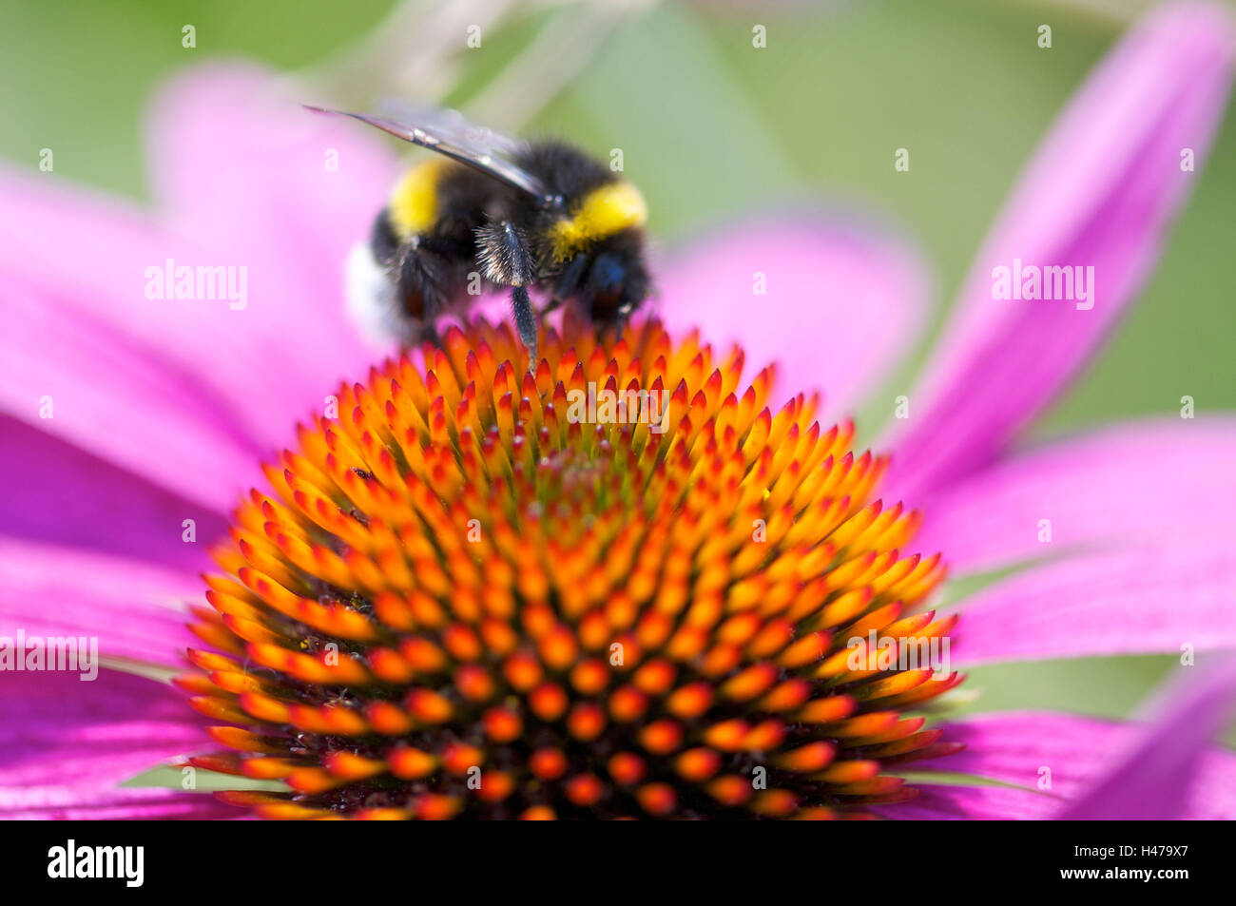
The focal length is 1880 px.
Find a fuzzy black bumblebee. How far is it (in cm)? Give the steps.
Pixel: (501, 229)
Opposite edges: (377, 217), (642, 243)
Span in the image = √((642 - 377)² + (243 - 217)²) = 266 px
Real span ≈ 1.4 cm
Depth = focal length × real span / span in the image = 1880 × 1.4 / 266 = 9.9 cm
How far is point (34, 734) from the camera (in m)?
0.088
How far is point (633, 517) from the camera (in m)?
0.086
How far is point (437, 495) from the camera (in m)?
0.088
